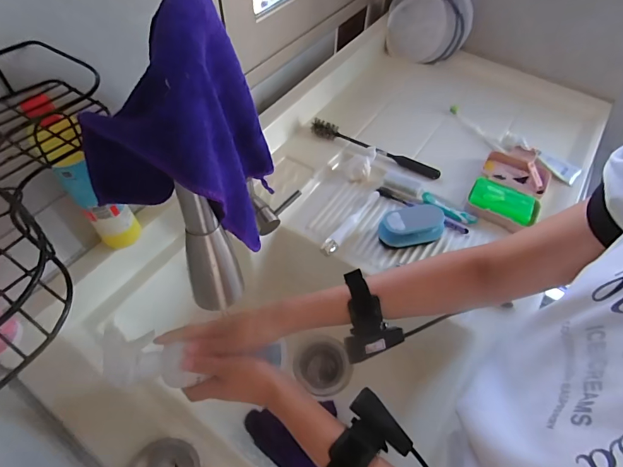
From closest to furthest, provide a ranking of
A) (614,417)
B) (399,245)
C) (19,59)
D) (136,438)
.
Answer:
(614,417)
(19,59)
(136,438)
(399,245)

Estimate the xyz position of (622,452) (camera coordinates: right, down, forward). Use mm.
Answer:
(155, 109, 187)

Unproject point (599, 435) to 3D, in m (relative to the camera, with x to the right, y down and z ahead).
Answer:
(0.155, 0.109, 0.202)

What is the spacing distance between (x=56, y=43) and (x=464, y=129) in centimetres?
75.2

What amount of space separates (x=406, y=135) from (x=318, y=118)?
0.651 ft

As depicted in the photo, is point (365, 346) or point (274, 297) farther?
point (274, 297)

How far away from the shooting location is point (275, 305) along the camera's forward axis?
436 mm

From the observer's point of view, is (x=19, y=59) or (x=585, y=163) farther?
(x=585, y=163)

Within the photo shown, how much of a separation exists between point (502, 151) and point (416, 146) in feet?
0.590

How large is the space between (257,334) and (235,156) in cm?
20.3

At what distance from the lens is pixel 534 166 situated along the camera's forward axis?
2.412ft

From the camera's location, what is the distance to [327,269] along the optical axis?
745 mm

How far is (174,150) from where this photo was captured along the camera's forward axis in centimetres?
26.9

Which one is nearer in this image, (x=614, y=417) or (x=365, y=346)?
(x=614, y=417)

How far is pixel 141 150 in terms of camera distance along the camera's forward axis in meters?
0.268

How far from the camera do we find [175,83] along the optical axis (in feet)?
0.847

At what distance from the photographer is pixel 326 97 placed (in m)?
0.857

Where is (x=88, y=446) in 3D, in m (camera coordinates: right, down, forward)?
(-0.270, 0.258, 0.456)

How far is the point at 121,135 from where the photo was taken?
276 millimetres

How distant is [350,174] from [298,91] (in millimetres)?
223

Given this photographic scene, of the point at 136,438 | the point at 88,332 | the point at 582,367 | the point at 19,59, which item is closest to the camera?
the point at 582,367

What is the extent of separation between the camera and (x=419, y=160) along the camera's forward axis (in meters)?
0.764

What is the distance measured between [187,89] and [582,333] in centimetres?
31.6
